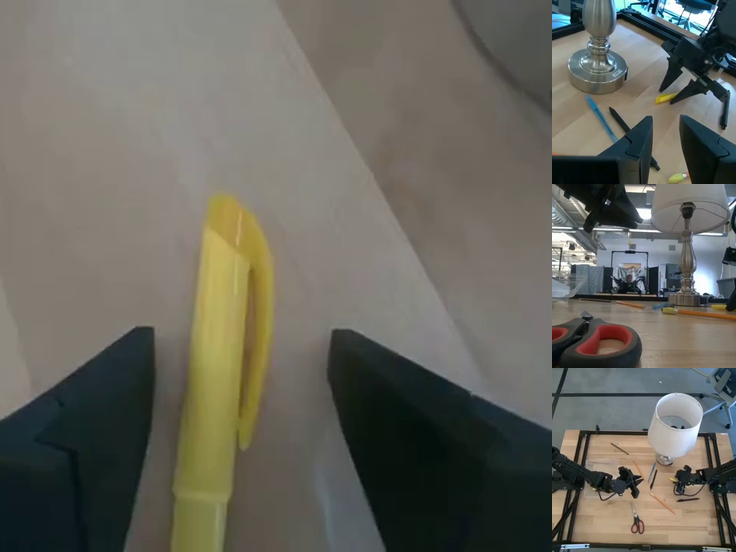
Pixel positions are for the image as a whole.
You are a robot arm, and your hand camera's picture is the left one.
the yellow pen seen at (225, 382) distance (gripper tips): 0.5 in
